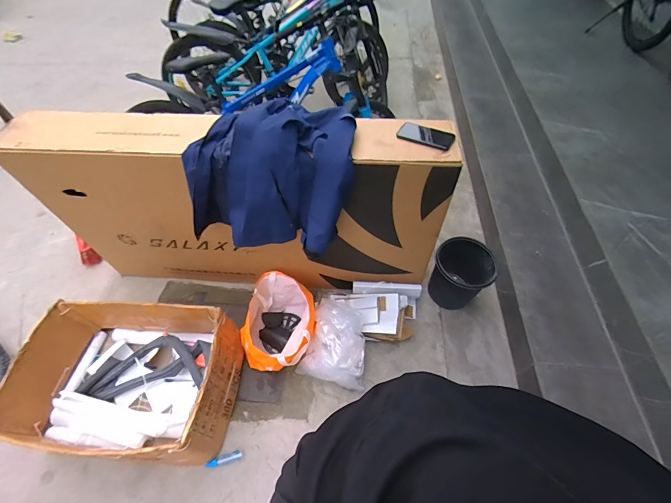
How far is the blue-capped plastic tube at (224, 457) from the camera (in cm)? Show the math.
Endpoints: (205, 466), (242, 453)
Real size: about 13.9 cm
Size in the image = sqrt((242 - 205)^2 + (466 - 453)^2) = 39 px
Focal length: about 330 px
Distance from the camera = focal length * real size / size in the image = 330 * 13.9 / 39 = 117.6 cm
